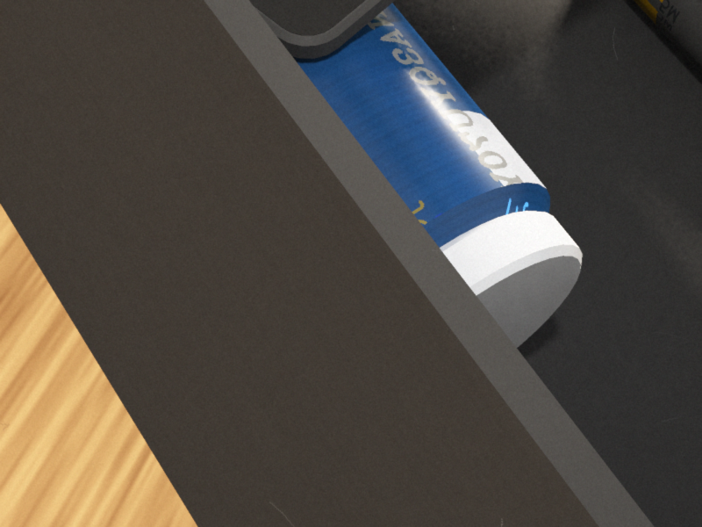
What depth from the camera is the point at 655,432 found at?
383 mm

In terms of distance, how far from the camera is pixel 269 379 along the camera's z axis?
10.45 inches

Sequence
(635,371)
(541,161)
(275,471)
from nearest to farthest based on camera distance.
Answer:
(275,471), (635,371), (541,161)

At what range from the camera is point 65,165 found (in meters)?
0.312

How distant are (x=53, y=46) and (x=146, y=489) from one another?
0.366 feet

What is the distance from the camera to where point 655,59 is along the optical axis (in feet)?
1.688

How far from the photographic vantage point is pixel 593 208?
43.9 centimetres

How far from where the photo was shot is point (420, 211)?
0.295 m

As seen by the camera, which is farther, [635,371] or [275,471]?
[635,371]

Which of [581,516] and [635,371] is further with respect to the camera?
[635,371]

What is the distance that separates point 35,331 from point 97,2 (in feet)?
0.312

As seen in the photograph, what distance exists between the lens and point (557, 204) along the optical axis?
0.434m

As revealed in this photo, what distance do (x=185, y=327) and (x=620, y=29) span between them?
299 mm

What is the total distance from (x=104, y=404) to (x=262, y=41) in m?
0.121

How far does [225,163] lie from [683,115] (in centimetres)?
29.1

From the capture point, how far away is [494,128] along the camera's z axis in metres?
0.327

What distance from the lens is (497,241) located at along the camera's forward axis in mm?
296

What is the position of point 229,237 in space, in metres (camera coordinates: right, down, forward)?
(-0.026, -0.005, 0.263)

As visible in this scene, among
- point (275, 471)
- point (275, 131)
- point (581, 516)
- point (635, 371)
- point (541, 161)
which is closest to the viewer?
point (581, 516)

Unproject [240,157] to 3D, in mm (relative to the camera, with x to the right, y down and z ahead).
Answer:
(-22, -21, 251)

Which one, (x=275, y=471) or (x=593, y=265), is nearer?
(x=275, y=471)

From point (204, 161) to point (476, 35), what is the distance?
0.240m

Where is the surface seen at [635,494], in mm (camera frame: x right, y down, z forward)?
(84, 68, 365)
